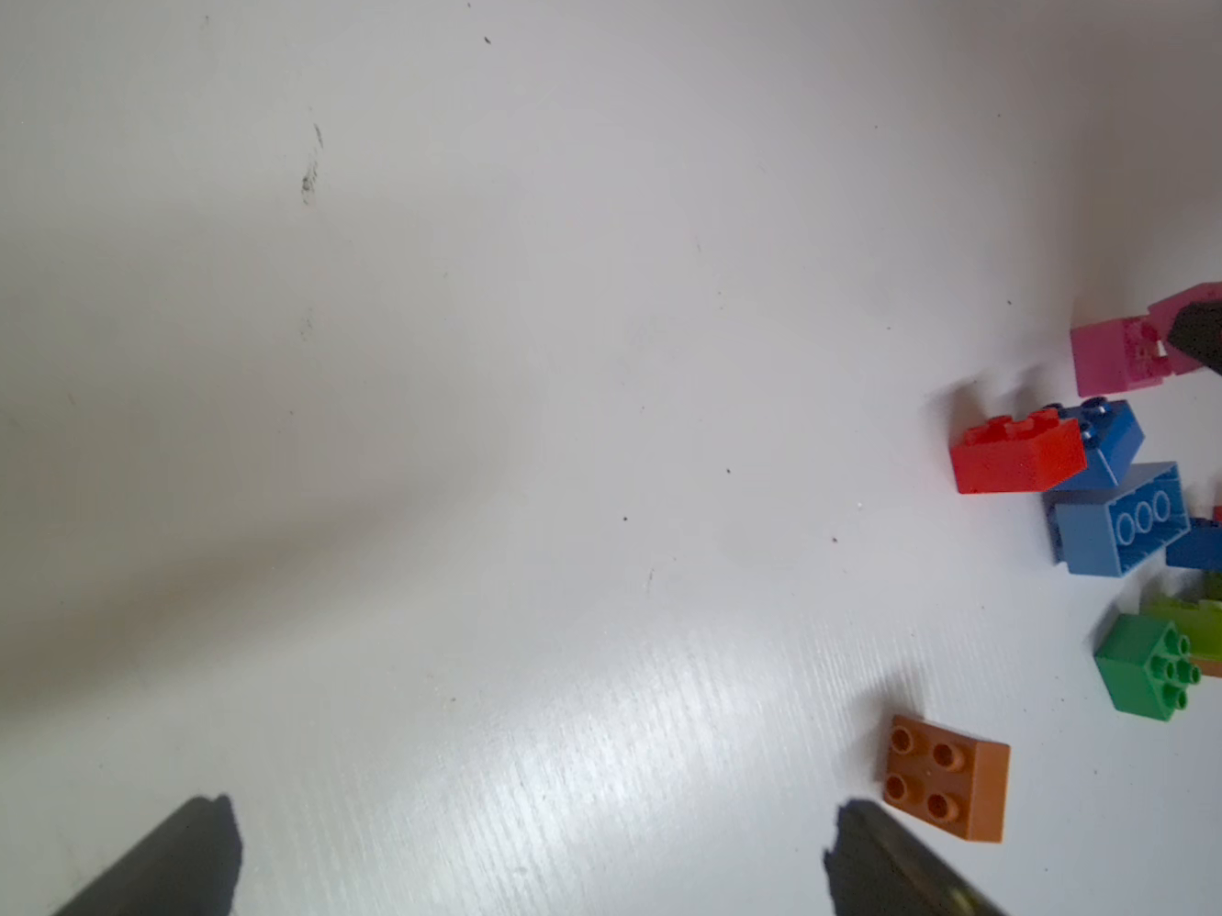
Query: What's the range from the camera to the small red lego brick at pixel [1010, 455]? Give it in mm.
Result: 239mm.
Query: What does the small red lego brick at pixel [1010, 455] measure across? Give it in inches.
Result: 1.1in.
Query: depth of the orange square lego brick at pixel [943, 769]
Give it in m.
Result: 0.224m.
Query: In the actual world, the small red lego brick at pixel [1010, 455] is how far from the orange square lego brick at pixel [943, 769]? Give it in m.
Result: 0.114m.
